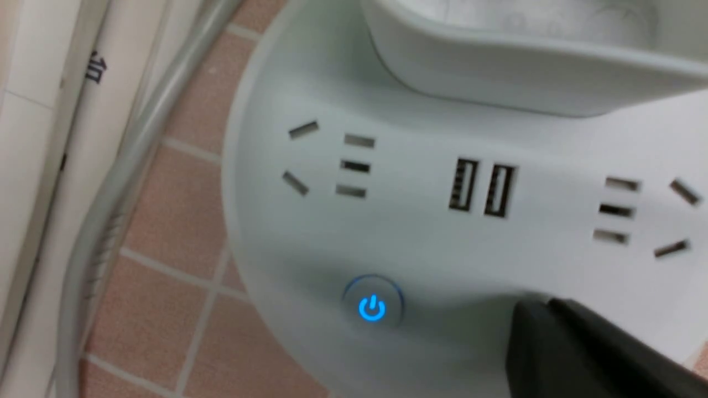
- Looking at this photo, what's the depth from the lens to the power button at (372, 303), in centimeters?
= 12.6
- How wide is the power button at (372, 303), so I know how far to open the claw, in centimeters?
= 1.5
